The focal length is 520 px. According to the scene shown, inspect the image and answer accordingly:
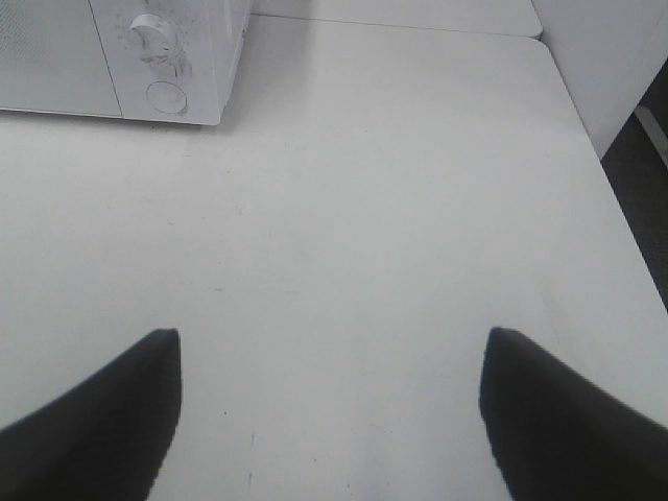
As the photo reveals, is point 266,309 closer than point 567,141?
Yes

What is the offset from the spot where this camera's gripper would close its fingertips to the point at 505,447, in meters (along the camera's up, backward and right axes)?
(-0.014, 0.012, 0.035)

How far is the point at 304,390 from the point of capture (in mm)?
360

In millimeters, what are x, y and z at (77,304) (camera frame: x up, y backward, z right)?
(-55, -392, -191)

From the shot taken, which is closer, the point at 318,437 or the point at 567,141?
the point at 318,437

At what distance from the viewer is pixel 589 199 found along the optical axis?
505 millimetres

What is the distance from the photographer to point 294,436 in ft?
1.12

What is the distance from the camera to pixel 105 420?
3.21 inches

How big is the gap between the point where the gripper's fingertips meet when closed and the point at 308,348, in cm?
26.7

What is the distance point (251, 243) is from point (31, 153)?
23.1 centimetres

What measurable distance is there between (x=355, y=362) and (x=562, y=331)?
0.17 meters

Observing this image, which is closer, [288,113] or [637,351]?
[637,351]

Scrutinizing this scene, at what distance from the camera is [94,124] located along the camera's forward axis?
20.50 inches

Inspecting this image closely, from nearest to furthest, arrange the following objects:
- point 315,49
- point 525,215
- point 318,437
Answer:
1. point 318,437
2. point 525,215
3. point 315,49

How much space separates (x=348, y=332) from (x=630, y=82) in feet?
1.26

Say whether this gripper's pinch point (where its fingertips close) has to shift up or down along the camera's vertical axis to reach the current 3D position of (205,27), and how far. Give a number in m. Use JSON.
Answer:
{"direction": "up", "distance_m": 0.197}

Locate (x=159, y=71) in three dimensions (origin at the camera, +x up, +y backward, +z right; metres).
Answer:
(0.140, -0.463, -0.154)

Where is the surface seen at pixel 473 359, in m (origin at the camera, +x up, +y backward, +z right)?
(-0.095, -0.385, 0.103)

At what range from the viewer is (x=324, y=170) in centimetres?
50.2

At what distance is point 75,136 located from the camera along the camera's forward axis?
50.8 cm

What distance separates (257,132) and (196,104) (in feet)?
0.22

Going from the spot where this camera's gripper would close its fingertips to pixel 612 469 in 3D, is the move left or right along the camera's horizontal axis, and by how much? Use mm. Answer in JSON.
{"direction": "right", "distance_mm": 38}

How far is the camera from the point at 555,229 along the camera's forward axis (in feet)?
1.56

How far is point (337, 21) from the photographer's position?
683mm

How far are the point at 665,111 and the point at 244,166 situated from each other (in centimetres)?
185.3

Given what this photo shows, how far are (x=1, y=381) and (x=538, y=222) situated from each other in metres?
0.44

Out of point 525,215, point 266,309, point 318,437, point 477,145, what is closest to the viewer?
point 318,437
